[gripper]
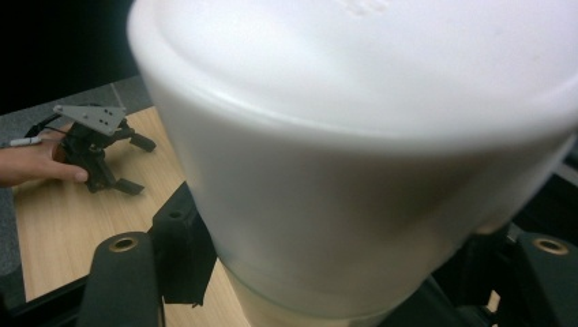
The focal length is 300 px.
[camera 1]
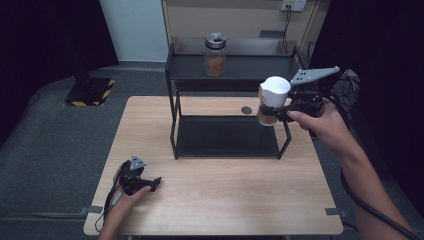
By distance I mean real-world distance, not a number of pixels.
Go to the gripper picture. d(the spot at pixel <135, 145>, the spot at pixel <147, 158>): 32 mm
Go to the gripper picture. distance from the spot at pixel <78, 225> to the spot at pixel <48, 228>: 41 mm
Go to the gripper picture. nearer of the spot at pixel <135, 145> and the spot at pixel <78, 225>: The spot at pixel <78, 225>
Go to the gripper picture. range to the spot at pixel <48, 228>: 407 mm
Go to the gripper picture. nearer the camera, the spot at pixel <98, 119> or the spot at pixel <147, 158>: The spot at pixel <98, 119>
